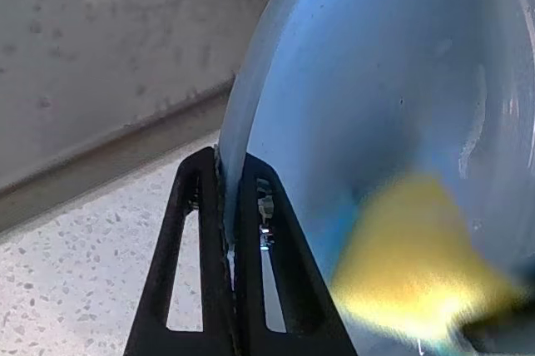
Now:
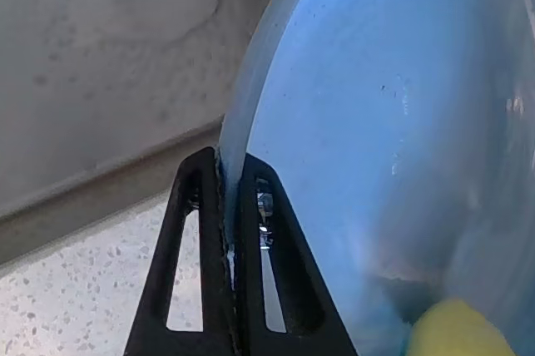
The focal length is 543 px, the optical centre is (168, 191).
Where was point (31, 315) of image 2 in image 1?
[28, 286]
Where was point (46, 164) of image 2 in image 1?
[43, 134]
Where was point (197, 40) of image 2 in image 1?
[197, 1]
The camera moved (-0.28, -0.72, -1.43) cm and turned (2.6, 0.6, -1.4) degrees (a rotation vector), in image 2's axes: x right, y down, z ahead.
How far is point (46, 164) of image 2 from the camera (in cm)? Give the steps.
Same point in image 1: (43, 134)
Lens distortion: small
With the camera's turn undone = (43, 134) rotated by (-2.6, -0.6, 1.4) degrees = (39, 156)
Disparity in y = 156 - 164 = -8 px, too small to triangulate
Estimated depth ≈ 50.3 cm
